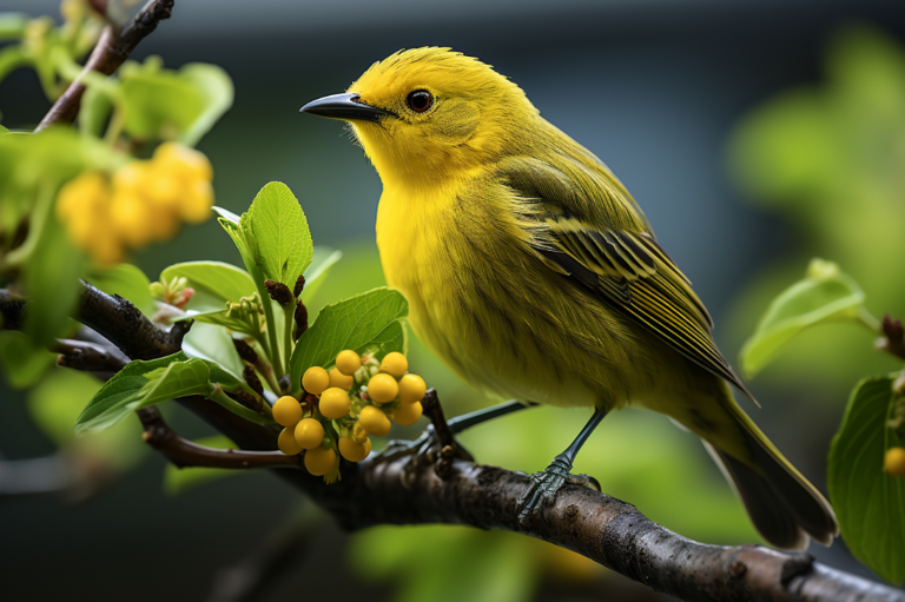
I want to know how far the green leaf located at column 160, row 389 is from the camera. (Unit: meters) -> 0.191 m.
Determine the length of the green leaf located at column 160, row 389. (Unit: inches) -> 1.2 in.
